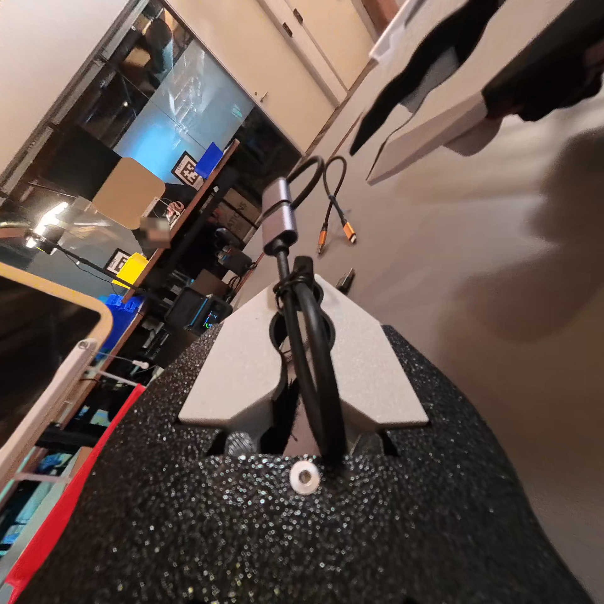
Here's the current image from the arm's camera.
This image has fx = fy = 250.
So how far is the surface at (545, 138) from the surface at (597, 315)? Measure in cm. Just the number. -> 15.2
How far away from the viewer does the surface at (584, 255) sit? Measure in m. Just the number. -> 0.134
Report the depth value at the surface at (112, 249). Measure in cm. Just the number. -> 331.5
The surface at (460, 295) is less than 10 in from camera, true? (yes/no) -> yes
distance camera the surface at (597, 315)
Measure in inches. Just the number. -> 4.7
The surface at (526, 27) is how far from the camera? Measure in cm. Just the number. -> 10.4
